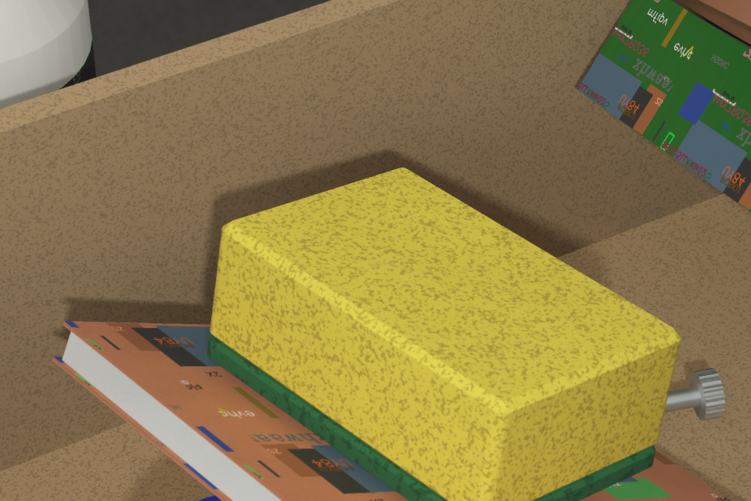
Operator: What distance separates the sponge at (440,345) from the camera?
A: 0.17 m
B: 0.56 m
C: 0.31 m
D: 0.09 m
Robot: B
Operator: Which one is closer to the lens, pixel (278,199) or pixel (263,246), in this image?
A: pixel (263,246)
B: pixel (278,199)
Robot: A
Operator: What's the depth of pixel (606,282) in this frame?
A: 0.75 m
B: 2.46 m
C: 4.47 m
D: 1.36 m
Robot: A
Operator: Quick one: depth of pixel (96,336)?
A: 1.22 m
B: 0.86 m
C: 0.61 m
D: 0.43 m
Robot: C
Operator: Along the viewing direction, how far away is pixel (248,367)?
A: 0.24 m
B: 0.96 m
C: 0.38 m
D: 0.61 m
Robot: D
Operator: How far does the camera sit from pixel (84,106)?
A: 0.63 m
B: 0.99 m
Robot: A
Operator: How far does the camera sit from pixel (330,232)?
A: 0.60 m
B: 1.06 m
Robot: A
